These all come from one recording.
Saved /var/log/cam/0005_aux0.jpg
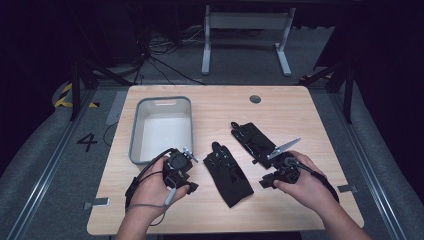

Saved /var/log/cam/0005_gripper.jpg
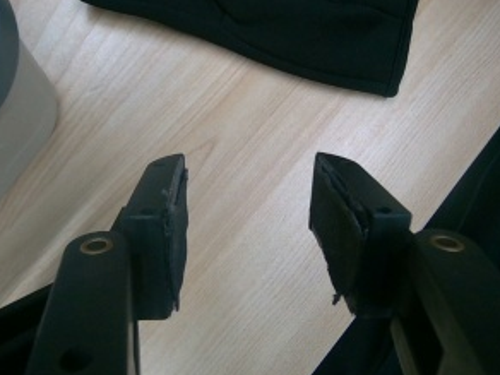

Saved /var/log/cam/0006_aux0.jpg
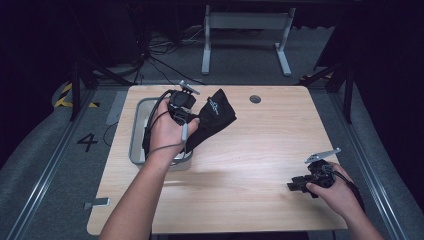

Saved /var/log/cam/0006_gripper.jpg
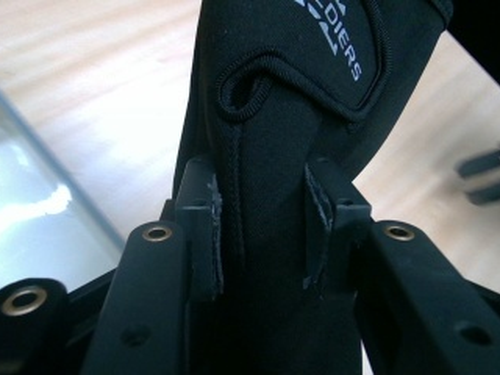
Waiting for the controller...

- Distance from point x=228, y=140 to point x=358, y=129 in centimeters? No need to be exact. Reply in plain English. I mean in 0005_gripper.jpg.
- Roughly 8 cm.
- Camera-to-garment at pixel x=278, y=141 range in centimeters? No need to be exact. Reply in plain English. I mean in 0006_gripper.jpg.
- I'd estimate 9 cm.
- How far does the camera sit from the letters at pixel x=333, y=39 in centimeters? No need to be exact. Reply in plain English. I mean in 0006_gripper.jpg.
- Somewhere near 10 cm.
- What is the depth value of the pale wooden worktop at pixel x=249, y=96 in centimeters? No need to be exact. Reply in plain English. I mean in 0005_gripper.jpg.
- 21 cm.
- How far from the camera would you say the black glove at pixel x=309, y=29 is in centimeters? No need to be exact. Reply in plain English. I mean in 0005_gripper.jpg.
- Close to 21 cm.
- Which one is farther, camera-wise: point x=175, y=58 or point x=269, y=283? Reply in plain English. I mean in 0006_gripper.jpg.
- Point x=175, y=58, it's more distant.
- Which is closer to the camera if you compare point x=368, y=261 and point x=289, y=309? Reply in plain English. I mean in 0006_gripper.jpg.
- Point x=368, y=261 is nearer.
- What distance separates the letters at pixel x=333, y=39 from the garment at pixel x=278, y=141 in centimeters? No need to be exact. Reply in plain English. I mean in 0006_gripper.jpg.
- Roughly 3 cm in a straight line.
